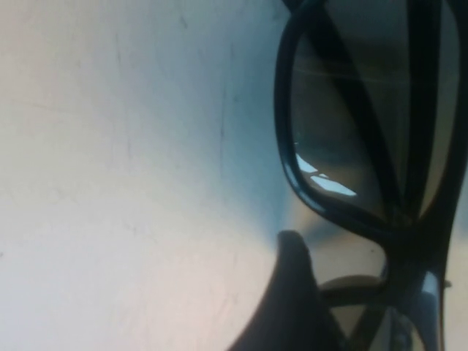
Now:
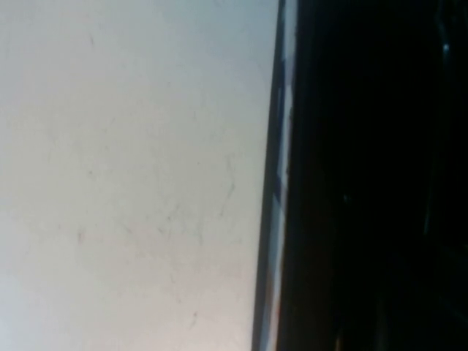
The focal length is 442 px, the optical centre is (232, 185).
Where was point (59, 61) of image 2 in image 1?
out of view
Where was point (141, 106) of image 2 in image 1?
out of view
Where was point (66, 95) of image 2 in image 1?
out of view
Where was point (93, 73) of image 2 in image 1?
out of view
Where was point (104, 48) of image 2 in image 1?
out of view
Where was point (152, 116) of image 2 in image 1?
out of view
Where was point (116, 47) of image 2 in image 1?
out of view
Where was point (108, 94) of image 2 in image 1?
out of view
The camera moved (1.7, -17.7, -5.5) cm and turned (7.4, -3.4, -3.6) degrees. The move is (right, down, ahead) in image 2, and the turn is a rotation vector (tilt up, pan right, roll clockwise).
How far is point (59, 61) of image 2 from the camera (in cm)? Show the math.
In image 1: out of view, so can't triangulate
Depth by eye: about 15.4 cm
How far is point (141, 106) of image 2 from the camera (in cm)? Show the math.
In image 1: out of view, so can't triangulate
Depth by eye: about 15.5 cm
